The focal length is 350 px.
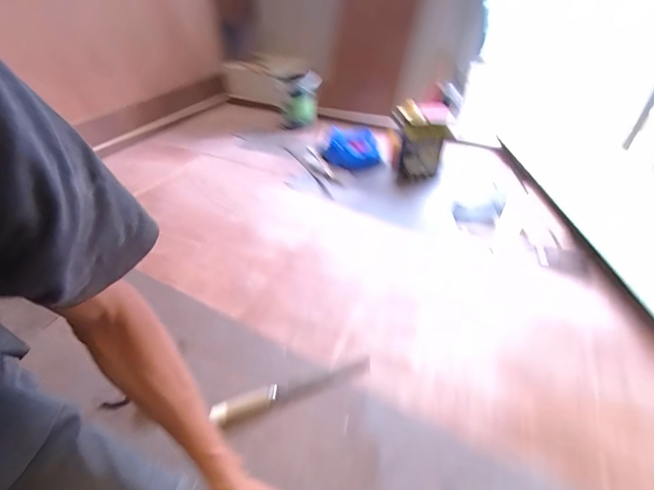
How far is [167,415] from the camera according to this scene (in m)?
0.380

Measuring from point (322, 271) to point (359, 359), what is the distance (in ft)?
1.009

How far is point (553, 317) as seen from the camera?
81.6 centimetres

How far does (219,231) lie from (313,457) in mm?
695

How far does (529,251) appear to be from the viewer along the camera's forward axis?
3.259 ft

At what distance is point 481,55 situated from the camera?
2362mm

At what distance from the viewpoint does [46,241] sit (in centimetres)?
20.9

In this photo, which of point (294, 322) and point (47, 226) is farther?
point (294, 322)

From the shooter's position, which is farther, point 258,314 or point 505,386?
point 258,314

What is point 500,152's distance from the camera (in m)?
1.481

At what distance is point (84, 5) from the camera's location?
125.4cm

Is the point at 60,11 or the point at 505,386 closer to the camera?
the point at 505,386

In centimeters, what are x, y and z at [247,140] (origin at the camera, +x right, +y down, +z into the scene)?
(-37.7, -49.9, 166.8)

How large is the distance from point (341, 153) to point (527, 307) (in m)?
0.848

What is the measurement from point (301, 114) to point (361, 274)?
1025 mm

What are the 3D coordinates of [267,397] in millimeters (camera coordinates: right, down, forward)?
(-109, 280, 644)

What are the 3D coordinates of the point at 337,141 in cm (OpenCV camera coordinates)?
(4.1, -40.9, 139.0)

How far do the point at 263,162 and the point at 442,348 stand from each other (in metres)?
0.986

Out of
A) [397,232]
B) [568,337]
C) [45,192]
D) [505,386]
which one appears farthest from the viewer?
[397,232]

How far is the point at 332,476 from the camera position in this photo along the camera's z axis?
584mm

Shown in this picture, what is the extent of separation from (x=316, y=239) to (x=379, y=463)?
64.4 centimetres

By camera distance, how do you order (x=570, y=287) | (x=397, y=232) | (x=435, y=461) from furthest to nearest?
(x=397, y=232), (x=570, y=287), (x=435, y=461)

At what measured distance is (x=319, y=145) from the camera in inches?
57.44
